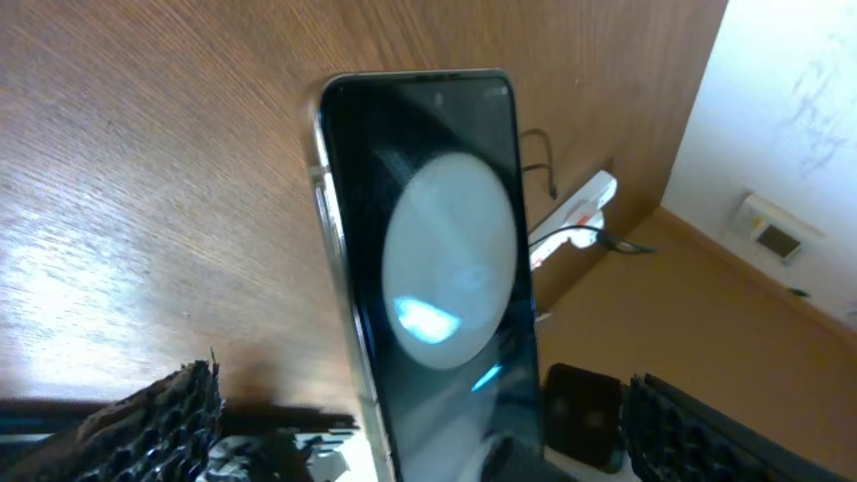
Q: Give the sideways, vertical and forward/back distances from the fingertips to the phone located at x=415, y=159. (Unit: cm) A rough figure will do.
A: left: 0, up: 5 and forward: 2
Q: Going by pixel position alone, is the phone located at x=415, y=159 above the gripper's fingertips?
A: yes
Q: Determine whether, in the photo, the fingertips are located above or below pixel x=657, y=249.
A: below
